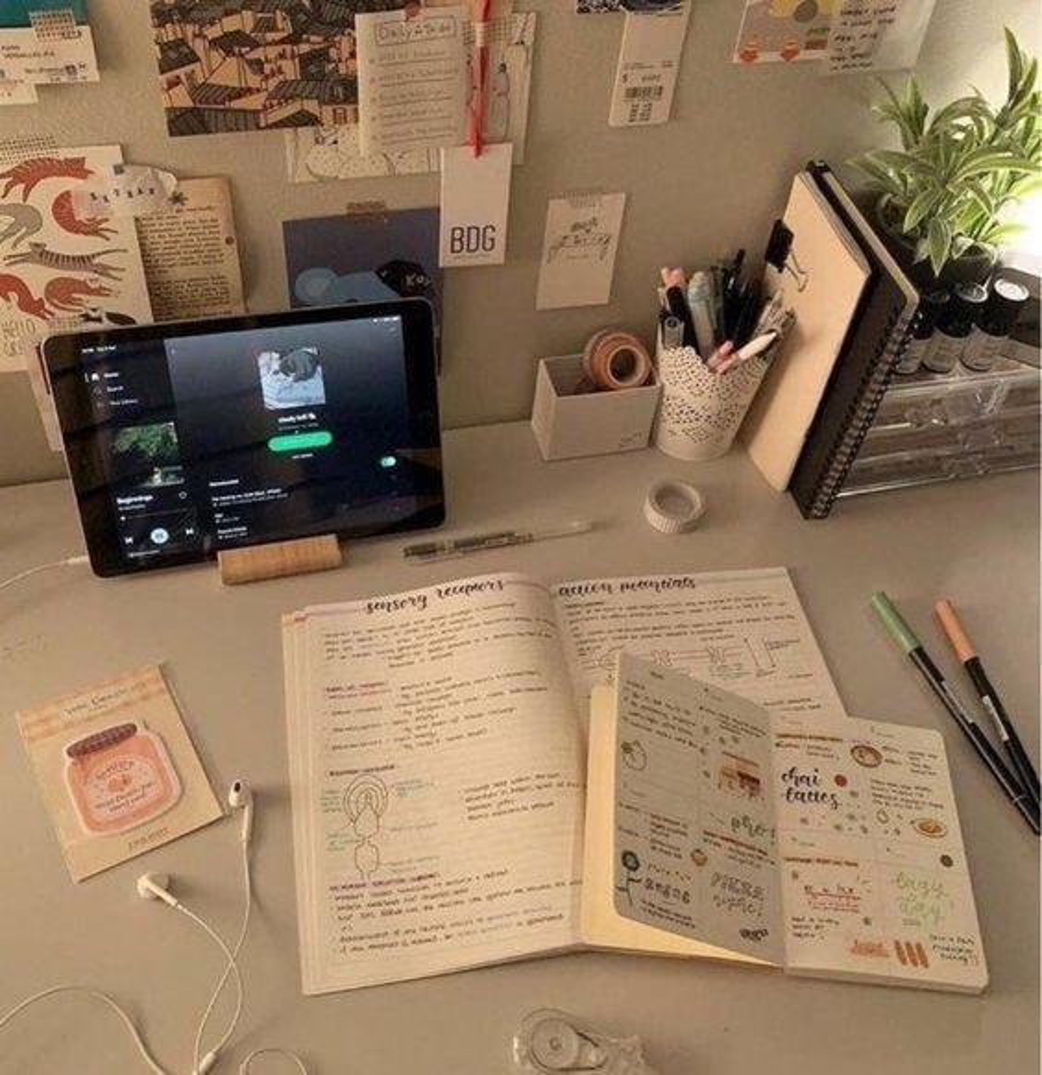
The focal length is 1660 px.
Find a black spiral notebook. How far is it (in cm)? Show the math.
Pixel: (856, 361)
Endpoints: (826, 516), (871, 224)
Size in pixels = √((871 - 826)² + (516 - 224)²) = 295 px
Actual size ≈ 19.0 cm
Depth = focal length × actual size / size in pixels = 1660 × 19.0 / 295 = 106.9 cm
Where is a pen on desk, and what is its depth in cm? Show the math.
Pixel: (954, 706)
Endpoints: (874, 593), (1039, 830)
Size in pixels = √((1039 - 874)² + (830 - 593)²) = 289 px
Actual size ≈ 18.1 cm
Depth = focal length × actual size / size in pixels = 1660 × 18.1 / 289 = 104.0 cm
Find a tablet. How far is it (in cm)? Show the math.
Pixel: (250, 429)
Endpoints: (65, 451), (435, 410)
Size in pixels = √((435 - 65)² + (451 - 410)²) = 372 px
Actual size ≈ 23.3 cm
Depth = focal length × actual size / size in pixels = 1660 × 23.3 / 372 = 104.0 cm
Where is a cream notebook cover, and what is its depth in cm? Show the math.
Pixel: (815, 331)
Endpoints: (775, 486), (826, 202)
Size in pixels = √((826 - 775)² + (486 - 202)²) = 289 px
Actual size ≈ 19.2 cm
Depth = focal length × actual size / size in pixels = 1660 × 19.2 / 289 = 110.3 cm
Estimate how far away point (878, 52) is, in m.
1.052
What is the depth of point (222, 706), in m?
1.001
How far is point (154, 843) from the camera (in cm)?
94.1
